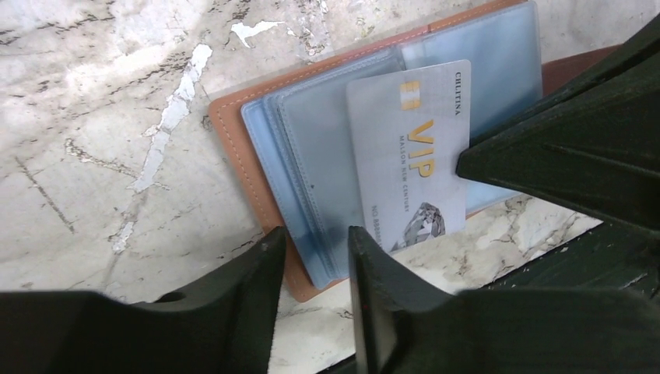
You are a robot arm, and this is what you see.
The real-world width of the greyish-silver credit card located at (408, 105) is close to five centimetres.
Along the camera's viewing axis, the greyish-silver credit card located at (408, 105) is fourteen centimetres out.
